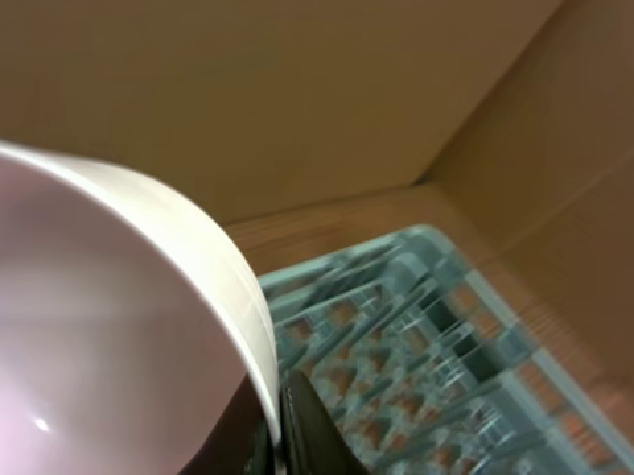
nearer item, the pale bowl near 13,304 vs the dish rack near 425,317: the pale bowl
